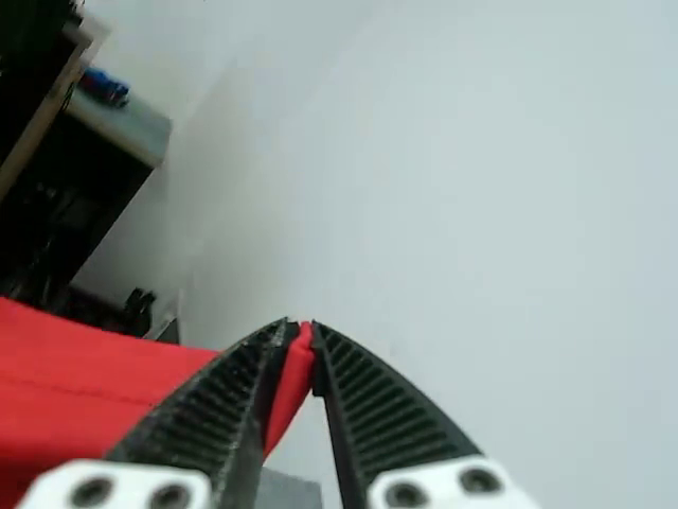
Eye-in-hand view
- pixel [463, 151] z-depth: 69 centimeters
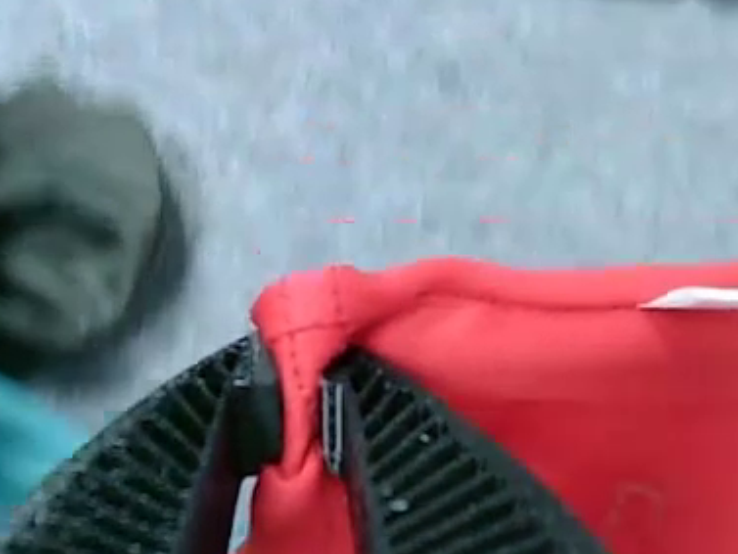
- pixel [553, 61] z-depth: 35 centimeters
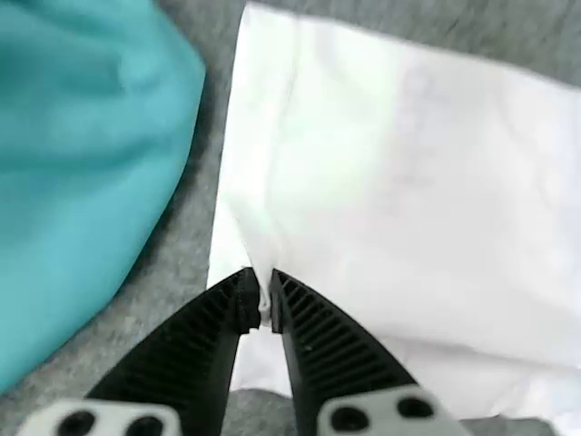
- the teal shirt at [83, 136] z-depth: 15 centimeters
